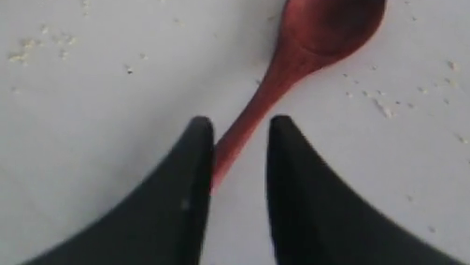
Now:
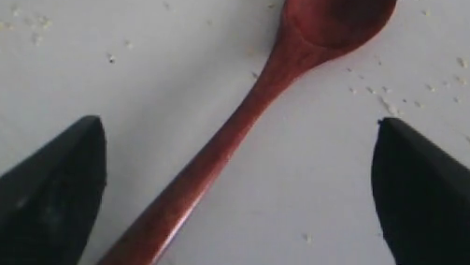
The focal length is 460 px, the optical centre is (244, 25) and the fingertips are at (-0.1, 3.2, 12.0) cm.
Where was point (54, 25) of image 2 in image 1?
[78, 41]
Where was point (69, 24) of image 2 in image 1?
[91, 40]
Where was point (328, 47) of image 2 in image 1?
[323, 54]
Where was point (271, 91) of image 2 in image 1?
[272, 96]
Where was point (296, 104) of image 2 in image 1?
[296, 108]
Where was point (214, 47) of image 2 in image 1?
[220, 57]
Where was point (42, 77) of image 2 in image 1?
[69, 88]
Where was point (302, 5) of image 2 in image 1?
[298, 16]
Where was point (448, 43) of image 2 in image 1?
[438, 48]
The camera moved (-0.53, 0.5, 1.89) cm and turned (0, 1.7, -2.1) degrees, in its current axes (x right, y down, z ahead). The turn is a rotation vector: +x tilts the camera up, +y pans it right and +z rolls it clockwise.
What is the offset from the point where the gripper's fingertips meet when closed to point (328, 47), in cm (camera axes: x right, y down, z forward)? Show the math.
Same point in image 1: (323, 54)
Lens distortion: small
Corrected for the turn = (323, 54) rotated by (0, -1.7, 2.1) degrees = (308, 56)
Disparity in x = 308 − 328 = -20 px
Pixels from centre = 308 − 244 = 64 px
Depth = (focal length × move right − pixels from centre × move ahead) ÷ disparity = (460 × (-0.53) − 64 × 1.89) ÷ (-20) = (-243.8 − 120.96) ÷ (-20) = -364.76 ÷ (-20) = 18.2 cm
Right of the camera = (x − centre x) × depth ÷ focal length = (328 − 244) × 18.2 ÷ 460 = 3.3 cm
Down from the camera = (y − centre y) × depth ÷ focal length = (47 − 25) × 18.2 ÷ 460 = 0.9 cm
From the fingertips = (right, down, depth) − fingertips = (3.3, 0.9, 18.2) − (-0.1, 3.2, 12.0) = (3.4, -2.3, 6.2) cm
If I closed now, would that point be between the fingertips? no
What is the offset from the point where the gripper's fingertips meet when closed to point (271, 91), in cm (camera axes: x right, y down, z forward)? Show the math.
Same point in image 1: (272, 96)
Lens distortion: small
Corrected for the turn = (272, 96) rotated by (0, -1.7, 2.1) degrees = (256, 97)
Disparity in x = 256 − 271 = -15 px
Pixels from centre = 256 − 244 = 12 px
Depth = (focal length × move right − pixels from centre × move ahead) ÷ disparity = (460 × (-0.53) − 12 × 1.89) ÷ (-15) = (-243.8 − 22.68) ÷ (-15) = -266.48 ÷ (-15) = 17.8 cm
Right of the camera = (x − centre x) × depth ÷ focal length = (271 − 244) × 17.8 ÷ 460 = 1.0 cm
Down from the camera = (y − centre y) × depth ÷ focal length = (91 − 25) × 17.8 ÷ 460 = 2.6 cm
From the fingertips = (right, down, depth) − fingertips = (1.0, 2.6, 17.8) − (-0.1, 3.2, 12.0) = (1.1, -0.6, 5.8) cm
If I closed now, would that point be between the fingertips? no
